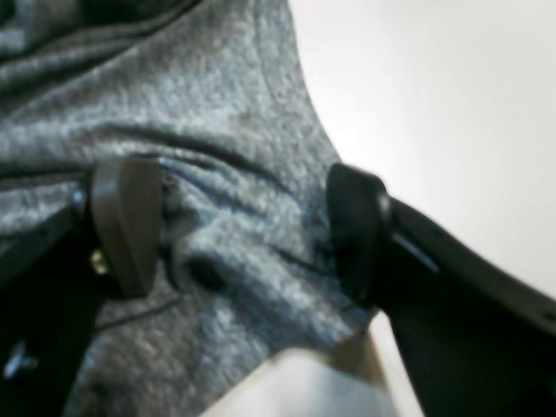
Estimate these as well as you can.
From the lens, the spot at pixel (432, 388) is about 7.1 cm away.
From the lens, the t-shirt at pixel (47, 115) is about 9.9 cm away.
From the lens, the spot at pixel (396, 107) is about 13.8 cm away.
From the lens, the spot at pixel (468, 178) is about 13.3 cm away.
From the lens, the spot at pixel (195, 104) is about 10.8 cm away.
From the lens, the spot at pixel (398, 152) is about 13.2 cm away.
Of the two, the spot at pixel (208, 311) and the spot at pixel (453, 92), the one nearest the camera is the spot at pixel (208, 311).
